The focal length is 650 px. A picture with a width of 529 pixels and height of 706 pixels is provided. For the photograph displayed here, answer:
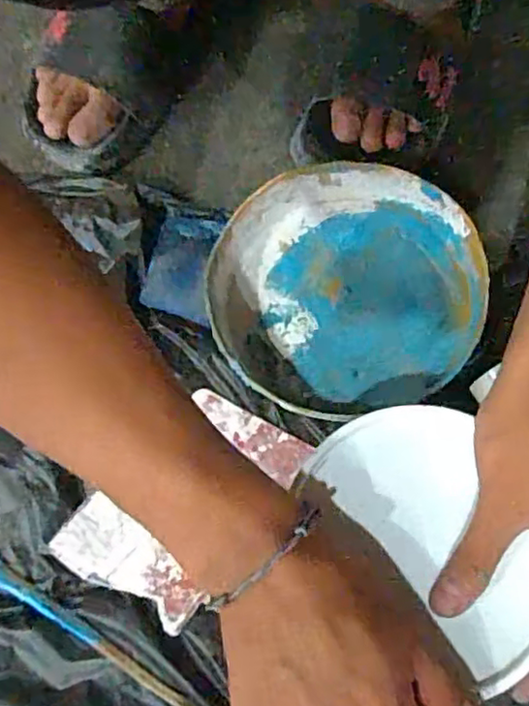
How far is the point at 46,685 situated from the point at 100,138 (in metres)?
0.422

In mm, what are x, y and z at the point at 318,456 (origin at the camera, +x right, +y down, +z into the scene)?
(30, 54, 338)

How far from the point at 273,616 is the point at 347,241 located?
0.333 m

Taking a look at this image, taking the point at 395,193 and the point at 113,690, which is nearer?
the point at 113,690

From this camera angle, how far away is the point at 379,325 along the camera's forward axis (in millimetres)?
500

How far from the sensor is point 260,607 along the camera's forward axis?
278 millimetres

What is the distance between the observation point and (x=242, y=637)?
28.1 centimetres

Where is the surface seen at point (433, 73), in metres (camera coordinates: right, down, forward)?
(0.141, -0.230, 0.524)

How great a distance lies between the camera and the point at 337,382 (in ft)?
1.594

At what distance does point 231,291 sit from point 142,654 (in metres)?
0.267

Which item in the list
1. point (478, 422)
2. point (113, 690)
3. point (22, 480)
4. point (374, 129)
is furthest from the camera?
point (374, 129)

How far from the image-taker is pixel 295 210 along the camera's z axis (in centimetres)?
53.0

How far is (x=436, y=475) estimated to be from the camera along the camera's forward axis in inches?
12.87

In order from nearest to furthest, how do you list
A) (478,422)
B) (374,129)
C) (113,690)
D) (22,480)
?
(478,422), (113,690), (22,480), (374,129)

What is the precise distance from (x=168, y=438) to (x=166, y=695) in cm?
23.6

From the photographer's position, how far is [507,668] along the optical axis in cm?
29.4

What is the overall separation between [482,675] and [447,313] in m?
0.269

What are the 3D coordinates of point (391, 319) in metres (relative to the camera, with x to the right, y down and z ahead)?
(0.102, -0.027, 0.500)

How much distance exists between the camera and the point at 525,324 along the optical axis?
327mm

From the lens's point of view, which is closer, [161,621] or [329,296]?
[161,621]

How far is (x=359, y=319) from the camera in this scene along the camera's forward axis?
50.4cm

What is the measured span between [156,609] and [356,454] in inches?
7.63

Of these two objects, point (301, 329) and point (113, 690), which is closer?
point (113, 690)
